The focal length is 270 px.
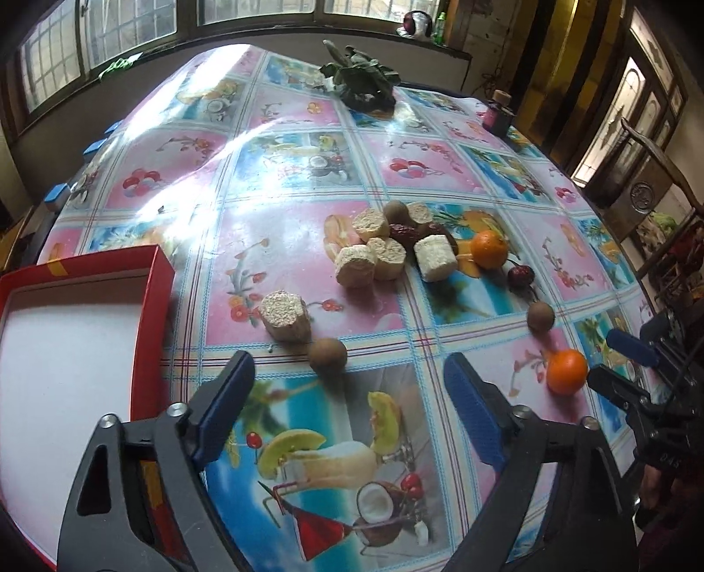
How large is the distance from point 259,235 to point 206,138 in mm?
188

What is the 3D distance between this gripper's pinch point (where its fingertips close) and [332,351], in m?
0.011

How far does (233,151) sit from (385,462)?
0.326 m

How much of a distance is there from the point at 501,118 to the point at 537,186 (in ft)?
0.601

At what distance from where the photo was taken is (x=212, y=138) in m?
0.266

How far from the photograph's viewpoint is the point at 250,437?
0.122 meters

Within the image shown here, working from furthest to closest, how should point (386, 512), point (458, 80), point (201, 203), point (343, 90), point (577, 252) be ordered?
1. point (458, 80)
2. point (343, 90)
3. point (577, 252)
4. point (201, 203)
5. point (386, 512)

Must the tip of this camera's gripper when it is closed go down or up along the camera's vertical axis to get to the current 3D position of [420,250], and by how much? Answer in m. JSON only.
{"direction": "up", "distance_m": 0.061}

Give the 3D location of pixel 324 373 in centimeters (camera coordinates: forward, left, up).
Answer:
(14.5, 1.4, -4.8)

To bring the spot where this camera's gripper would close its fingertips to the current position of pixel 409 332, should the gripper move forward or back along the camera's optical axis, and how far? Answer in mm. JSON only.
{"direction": "forward", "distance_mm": 38}

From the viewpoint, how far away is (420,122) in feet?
1.208

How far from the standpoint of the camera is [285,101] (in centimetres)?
34.6

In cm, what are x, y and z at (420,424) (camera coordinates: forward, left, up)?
(13.6, -4.1, -7.8)

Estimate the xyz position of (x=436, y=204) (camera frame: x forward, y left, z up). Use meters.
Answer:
(0.245, -0.085, 0.081)

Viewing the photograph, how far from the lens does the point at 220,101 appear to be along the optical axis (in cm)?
28.6

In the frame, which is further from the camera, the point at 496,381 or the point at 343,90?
the point at 343,90

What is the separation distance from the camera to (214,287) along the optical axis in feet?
0.557

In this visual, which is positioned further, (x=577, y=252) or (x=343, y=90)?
(x=343, y=90)

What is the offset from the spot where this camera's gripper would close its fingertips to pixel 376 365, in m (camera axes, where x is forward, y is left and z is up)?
(0.024, -0.016, -0.011)

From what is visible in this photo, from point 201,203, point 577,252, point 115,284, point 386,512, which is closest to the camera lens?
point 386,512

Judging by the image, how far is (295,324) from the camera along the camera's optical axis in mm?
145

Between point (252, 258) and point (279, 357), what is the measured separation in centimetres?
7.7

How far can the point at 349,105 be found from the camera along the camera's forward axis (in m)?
0.360

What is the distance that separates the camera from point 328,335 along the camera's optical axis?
162mm

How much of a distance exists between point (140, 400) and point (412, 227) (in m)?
0.216

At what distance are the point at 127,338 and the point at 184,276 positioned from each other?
0.205ft

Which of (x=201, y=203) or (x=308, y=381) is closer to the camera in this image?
(x=308, y=381)
